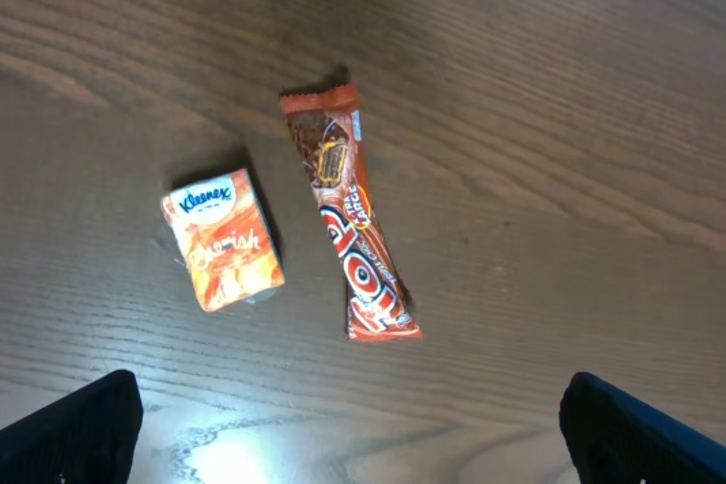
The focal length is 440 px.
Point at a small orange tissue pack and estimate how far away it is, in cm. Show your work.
Location: (212, 211)
Endpoints: (201, 181), (244, 298)
Size in the image = √((244 - 201)² + (298 - 181)²) = 125 px
True size ≈ 7.2 cm
Distance from the camera = focal length × true size / size in the image = 440 × 7.2 / 125 = 25.3 cm
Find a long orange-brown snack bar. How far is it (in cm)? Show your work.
Location: (321, 114)
Endpoints: (318, 94), (383, 340)
Size in the image = √((383 - 318)² + (340 - 94)²) = 254 px
True size ≈ 16.6 cm
Distance from the camera = focal length × true size / size in the image = 440 × 16.6 / 254 = 28.8 cm
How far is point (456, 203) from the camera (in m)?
0.333
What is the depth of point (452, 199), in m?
0.332
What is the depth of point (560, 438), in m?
0.375
